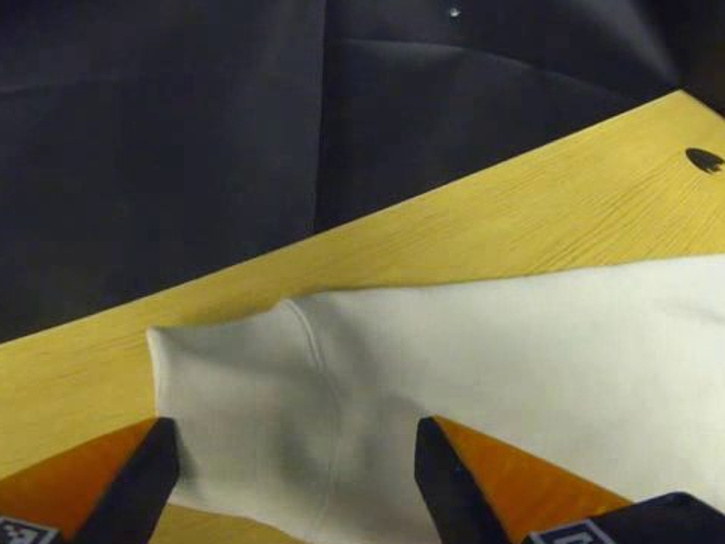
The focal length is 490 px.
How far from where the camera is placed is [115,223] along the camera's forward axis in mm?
415

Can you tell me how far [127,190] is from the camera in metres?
0.401

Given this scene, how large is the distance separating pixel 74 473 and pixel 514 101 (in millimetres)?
584

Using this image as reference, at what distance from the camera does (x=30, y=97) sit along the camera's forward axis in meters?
0.299

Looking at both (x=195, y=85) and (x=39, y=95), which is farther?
(x=195, y=85)

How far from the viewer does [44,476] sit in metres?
0.098

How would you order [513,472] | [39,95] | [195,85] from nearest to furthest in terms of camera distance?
[513,472]
[39,95]
[195,85]

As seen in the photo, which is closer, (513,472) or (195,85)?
(513,472)

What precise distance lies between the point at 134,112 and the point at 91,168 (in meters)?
0.070

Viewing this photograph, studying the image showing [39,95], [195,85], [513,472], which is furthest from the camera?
[195,85]

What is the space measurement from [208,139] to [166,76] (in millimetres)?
82

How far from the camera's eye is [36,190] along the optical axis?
34.9cm

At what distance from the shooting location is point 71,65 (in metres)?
0.308

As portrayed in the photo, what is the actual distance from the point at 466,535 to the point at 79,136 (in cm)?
41.7

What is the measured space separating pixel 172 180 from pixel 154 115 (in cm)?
7.5

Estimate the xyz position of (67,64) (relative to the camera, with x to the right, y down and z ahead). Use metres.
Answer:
(-0.239, -0.189, 0.304)

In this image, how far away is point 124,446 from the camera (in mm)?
126

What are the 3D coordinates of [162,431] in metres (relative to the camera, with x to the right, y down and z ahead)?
(-0.065, 0.063, 0.144)

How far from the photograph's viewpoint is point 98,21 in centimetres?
30.2

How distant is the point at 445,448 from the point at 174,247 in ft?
1.331

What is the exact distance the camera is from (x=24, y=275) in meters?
0.387

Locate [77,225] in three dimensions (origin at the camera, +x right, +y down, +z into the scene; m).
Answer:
(-0.265, -0.044, 0.392)
